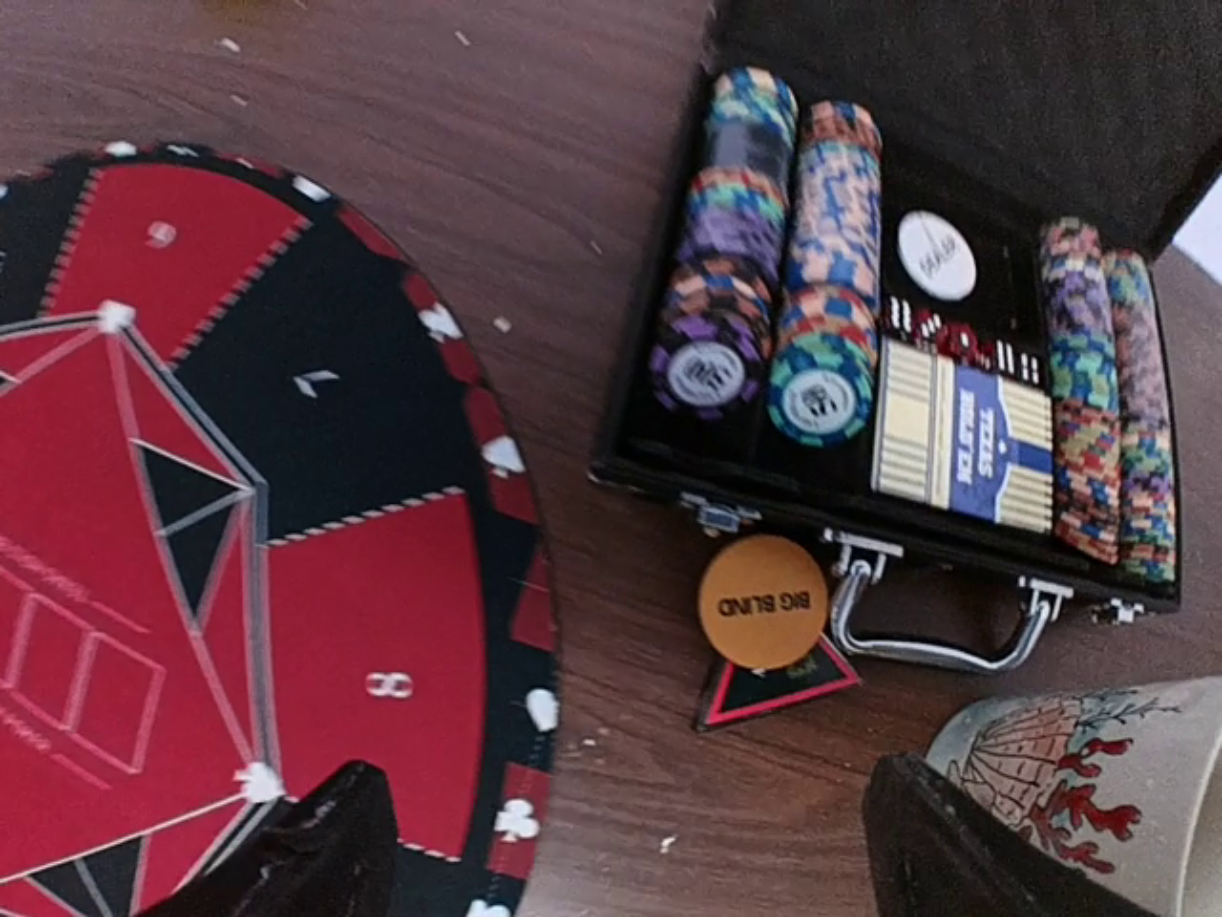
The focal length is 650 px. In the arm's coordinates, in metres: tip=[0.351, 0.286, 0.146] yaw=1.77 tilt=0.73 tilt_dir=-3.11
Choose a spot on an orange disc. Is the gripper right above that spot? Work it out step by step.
Orange disc: pixel (760, 587)
Where the gripper would land: (574, 722)
Gap right in the picture ≈ 0.064 m
Gap up in the picture ≈ 0.046 m
Picture right, in the arm's axes = (cos(yaw), sin(yaw)) = (cos(1.77), sin(1.77)) = (-0.198, 0.980)
Picture up, in the arm's axes = (-sin(yaw), cos(yaw)) = (-0.980, -0.198)
Move = gap right × picture right + gap up × picture up = 0.064 × (-0.198, 0.980) + 0.046 × (-0.980, -0.198) = (-0.058, 0.054) m
Target = tip + move = (0.351, 0.286) + (-0.058, 0.054) = (0.293, 0.340) m
Length of the move = √((-0.058)² + 0.054²) = 0.079 m
Lined up (within 0.02 m)? 0.079 ≥ 0.02, so no
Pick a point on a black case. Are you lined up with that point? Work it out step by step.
Black case: pixel (1028, 113)
Where the gripper would land: (574, 722)
Gap right in the picture ≈ 0.222 m
Gap up in the picture ≈ 0.266 m
Picture right, in the arm's axes = (cos(yaw), sin(yaw)) = (cos(1.77), sin(1.77)) = (-0.198, 0.980)
Picture up, in the arm's axes = (-sin(yaw), cos(yaw)) = (-0.980, -0.198)
Move = gap right × picture right + gap up × picture up = 0.222 × (-0.198, 0.980) + 0.266 × (-0.980, -0.198) = (-0.305, 0.165) m
Target = tip + move = (0.351, 0.286) + (-0.305, 0.165) = (0.046, 0.451) m
Length of the move = √((-0.305)² + 0.165²) = 0.347 m
Lined up (within 0.02 m)? 0.347 ≥ 0.02, so no
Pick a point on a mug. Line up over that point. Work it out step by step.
Mug: pixel (1104, 778)
Where the gripper would land: (574, 722)
Gap right in the picture ≈ 0.140 m
Gap up in the picture ≈ -0.025 m
Picture right, in the arm's axes = (cos(yaw), sin(yaw)) = (cos(1.77), sin(1.77)) = (-0.198, 0.980)
Picture up, in the arm's axes = (-sin(yaw), cos(yaw)) = (-0.980, -0.198)
Move = gap right × picture right + gap up × picture up = 0.140 × (-0.198, 0.980) + (-0.025) × (-0.980, -0.198) = (-0.003, 0.142) m
Target = tip + move = (0.351, 0.286) + (-0.003, 0.142) = (0.348, 0.428) m
Length of the move = √((-0.003)² + 0.142²) = 0.142 m
Already lined up (within 0.02 m)? 0.142 ≥ 0.02, so no
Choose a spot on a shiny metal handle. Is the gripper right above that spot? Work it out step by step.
Shiny metal handle: pixel (1041, 610)
Where the gripper would land: (574, 722)
Gap right in the picture ≈ 0.190 m
Gap up in the picture ≈ 0.029 m
Picture right, in the arm's axes = (cos(yaw), sin(yaw)) = (cos(1.77), sin(1.77)) = (-0.198, 0.980)
Picture up, in the arm's axes = (-sin(yaw), cos(yaw)) = (-0.980, -0.198)
Move = gap right × picture right + gap up × picture up = 0.190 × (-0.198, 0.980) + 0.029 × (-0.980, -0.198) = (-0.066, 0.180) m
Target = tip + move = (0.351, 0.286) + (-0.066, 0.180) = (0.285, 0.466) m
Length of the move = √((-0.066)² + 0.180²) = 0.192 m
Lined up (within 0.02 m)? 0.192 ≥ 0.02, so no
